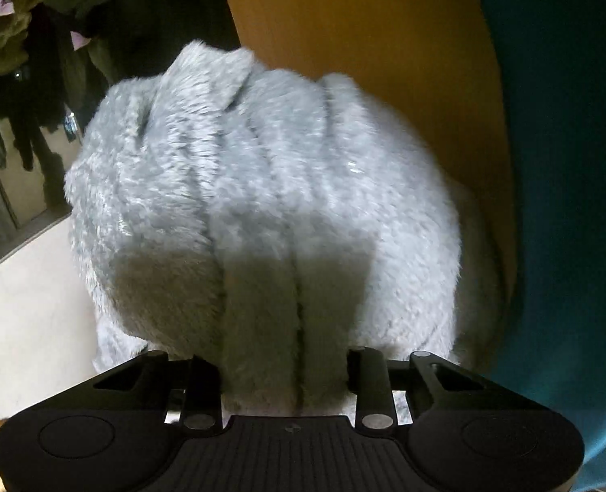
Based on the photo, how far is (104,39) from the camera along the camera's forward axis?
52.0cm

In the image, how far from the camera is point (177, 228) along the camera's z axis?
0.08 metres

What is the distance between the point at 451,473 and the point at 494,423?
0.02 m

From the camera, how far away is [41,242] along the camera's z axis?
104.0 cm

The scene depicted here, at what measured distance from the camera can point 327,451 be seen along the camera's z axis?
48 millimetres

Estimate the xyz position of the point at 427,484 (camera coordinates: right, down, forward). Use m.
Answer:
(0.023, 0.042, 0.038)

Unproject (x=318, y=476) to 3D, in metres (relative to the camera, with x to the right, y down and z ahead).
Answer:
(0.003, 0.040, 0.042)

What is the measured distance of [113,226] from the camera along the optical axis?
81 millimetres

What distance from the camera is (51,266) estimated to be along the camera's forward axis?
41.35 inches

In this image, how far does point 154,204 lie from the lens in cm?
8.1

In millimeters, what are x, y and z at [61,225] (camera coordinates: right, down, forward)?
(-1148, -117, 1111)

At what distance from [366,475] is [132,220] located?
0.09m

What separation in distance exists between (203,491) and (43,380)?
1.51 m

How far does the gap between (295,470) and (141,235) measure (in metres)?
0.07

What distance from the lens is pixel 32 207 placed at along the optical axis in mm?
1055

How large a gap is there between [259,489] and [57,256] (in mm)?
1540

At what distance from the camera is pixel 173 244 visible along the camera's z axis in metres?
0.08
